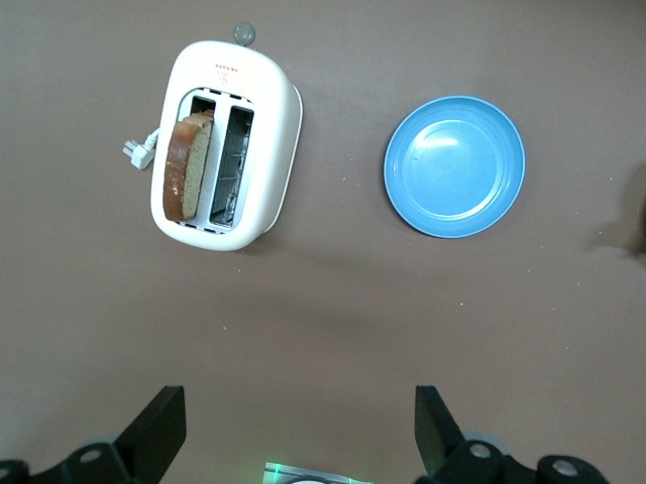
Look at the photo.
- The blue plate width? Round it. Say it as you would aloud.
- twenty centimetres
- The blue plate or the toaster at (220, 80), which one's closer?
- the toaster
